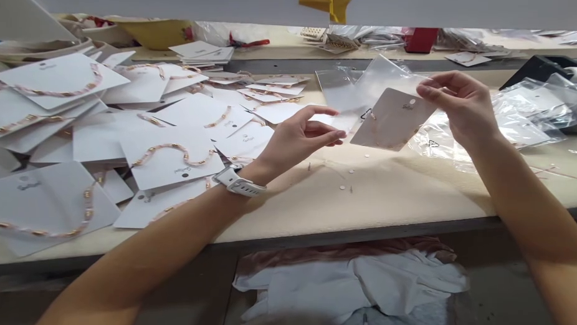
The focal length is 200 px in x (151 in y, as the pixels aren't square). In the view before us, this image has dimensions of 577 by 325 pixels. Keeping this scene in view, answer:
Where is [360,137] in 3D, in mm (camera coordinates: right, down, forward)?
(95, -44, 248)

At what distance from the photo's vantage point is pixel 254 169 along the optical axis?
0.741 feet

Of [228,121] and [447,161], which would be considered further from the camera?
[228,121]

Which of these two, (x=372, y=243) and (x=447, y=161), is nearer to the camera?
(x=447, y=161)

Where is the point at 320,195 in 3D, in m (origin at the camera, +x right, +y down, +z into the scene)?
(0.044, 0.058, 0.260)

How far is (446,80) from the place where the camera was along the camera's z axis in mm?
179

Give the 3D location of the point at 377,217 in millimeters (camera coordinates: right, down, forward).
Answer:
(107, 90, 222)

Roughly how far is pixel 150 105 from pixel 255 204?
25.7 centimetres

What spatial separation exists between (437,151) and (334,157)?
0.171 m

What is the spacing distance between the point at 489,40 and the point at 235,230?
42.60 inches

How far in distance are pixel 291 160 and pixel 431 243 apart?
358mm

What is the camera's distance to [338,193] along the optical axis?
25.6 cm

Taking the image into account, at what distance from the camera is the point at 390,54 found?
0.556 meters

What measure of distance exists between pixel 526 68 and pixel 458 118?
37.3 cm

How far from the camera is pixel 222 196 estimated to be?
224 millimetres

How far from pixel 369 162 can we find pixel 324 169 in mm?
70

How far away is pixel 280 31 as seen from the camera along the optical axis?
0.737 meters

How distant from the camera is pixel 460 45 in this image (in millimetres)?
495

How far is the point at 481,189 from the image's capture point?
21.1 cm

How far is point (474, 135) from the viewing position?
16.8cm

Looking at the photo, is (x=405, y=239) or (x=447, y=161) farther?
(x=405, y=239)
